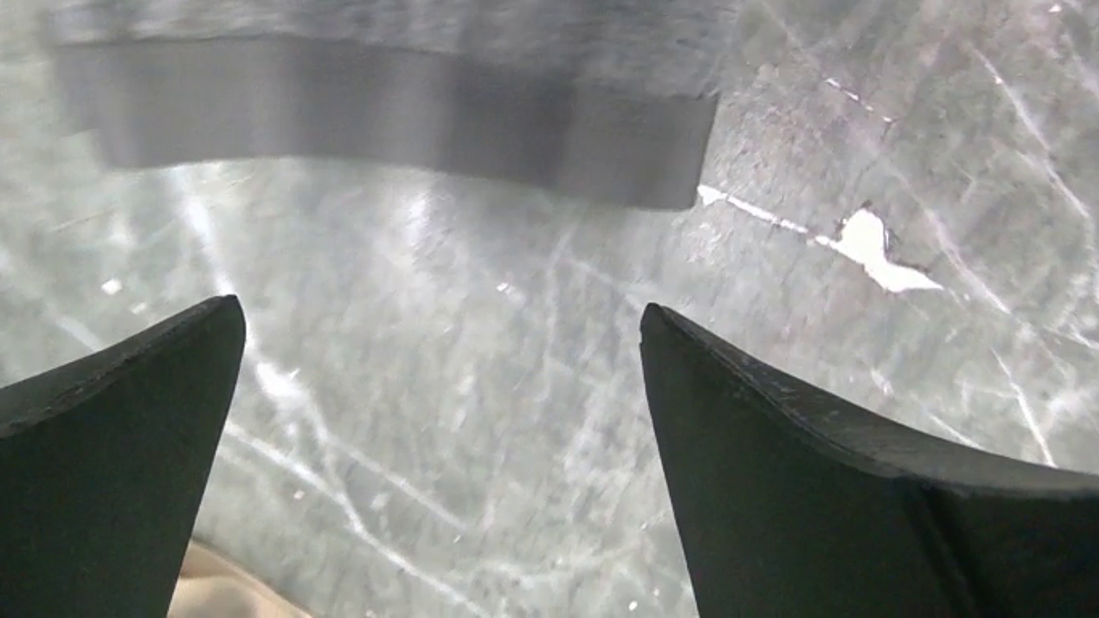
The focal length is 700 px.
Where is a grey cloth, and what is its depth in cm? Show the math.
Pixel: (443, 7)
Edges: (49, 26), (731, 26)
Span in the image = 731 - 49 = 682 px
Real span ≈ 15.6 cm
Depth = focal length × real span / span in the image = 700 × 15.6 / 682 = 16.0 cm
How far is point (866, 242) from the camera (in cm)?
18.4
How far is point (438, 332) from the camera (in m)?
0.210
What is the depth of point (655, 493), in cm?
22.6
